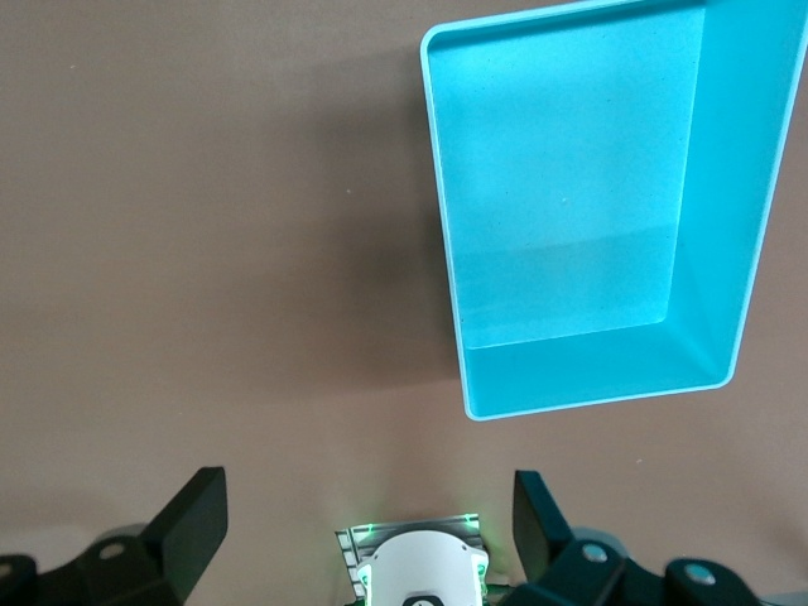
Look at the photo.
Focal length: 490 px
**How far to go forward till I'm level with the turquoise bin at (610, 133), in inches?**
approximately 11.0 inches

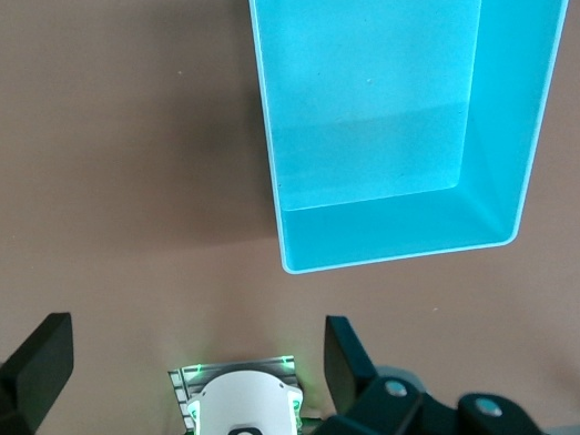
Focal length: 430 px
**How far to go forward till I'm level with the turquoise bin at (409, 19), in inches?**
approximately 11.0 inches

